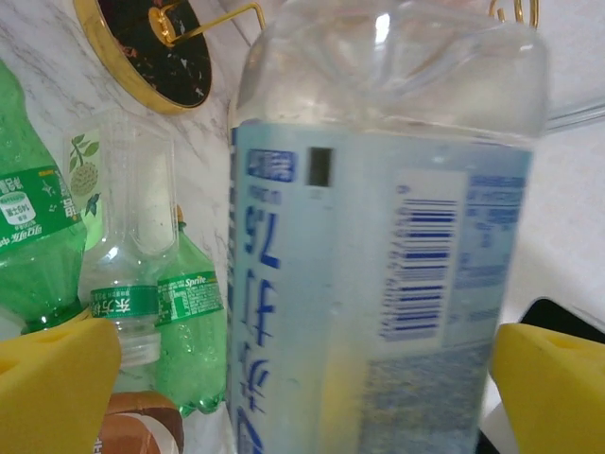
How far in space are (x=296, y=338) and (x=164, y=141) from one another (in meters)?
0.267

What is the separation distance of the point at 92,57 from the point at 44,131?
85 mm

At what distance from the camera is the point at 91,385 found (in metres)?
0.084

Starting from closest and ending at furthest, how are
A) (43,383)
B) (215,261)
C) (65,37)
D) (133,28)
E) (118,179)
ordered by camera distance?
(43,383)
(118,179)
(65,37)
(133,28)
(215,261)

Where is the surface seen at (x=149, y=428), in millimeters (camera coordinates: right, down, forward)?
(-84, 113, 203)

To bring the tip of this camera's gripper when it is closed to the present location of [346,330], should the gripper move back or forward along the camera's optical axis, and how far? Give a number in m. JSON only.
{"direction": "back", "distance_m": 0.019}

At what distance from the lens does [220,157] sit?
43.6 centimetres

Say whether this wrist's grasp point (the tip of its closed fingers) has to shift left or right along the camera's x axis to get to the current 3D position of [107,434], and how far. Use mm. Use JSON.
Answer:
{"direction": "left", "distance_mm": 99}

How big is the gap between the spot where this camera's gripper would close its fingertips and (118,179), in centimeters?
18.8

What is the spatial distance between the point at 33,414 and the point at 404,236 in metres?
0.077

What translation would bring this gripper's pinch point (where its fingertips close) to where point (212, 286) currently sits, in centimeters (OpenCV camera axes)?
(-6.9, 1.7, 18.7)

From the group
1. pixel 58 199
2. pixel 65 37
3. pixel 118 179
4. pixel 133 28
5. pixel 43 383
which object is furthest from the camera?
pixel 133 28

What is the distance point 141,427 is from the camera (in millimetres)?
198

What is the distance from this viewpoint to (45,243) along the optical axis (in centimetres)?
17.4

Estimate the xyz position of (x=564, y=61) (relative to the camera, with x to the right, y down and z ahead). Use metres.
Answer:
(0.435, -0.270, 0.605)

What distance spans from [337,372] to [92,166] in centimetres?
21.4

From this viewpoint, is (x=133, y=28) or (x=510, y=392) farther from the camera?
(x=133, y=28)

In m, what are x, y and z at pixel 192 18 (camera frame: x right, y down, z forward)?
(-0.117, -0.222, 0.394)

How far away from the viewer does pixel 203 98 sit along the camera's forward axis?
388mm

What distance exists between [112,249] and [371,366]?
0.622ft

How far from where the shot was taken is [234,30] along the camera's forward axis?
53.5 cm

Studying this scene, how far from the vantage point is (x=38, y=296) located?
182 mm

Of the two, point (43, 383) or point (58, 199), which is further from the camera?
point (58, 199)

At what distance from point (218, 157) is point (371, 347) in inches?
15.16

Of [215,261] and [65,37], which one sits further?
[215,261]

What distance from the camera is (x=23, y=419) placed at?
0.213 ft

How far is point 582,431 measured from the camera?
0.220ft
